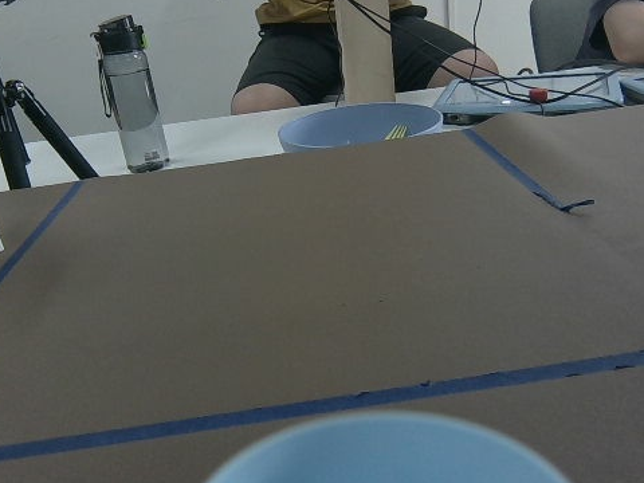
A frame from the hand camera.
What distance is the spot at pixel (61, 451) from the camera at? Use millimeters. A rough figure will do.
277 mm

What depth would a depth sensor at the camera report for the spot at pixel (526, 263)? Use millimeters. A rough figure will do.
380 mm

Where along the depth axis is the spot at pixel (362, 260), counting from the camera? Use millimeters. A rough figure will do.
407 mm

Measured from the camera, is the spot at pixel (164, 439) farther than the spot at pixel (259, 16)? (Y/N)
N

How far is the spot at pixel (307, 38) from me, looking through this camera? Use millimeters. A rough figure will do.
1496 mm

